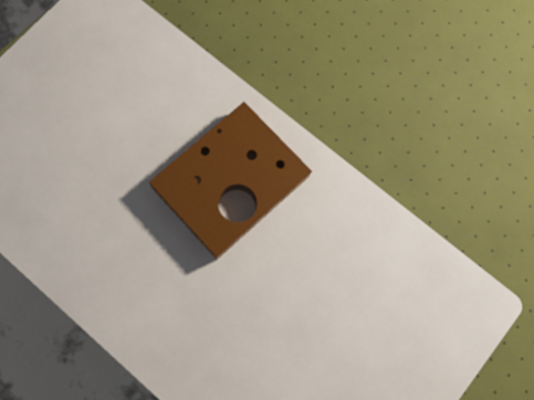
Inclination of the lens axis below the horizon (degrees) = 76
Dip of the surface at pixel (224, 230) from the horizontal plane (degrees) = 0
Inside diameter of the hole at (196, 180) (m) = 0.01
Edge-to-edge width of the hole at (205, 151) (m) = 0.01
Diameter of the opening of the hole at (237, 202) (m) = 0.04
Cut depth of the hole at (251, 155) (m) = 0.01
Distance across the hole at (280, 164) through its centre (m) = 0.01
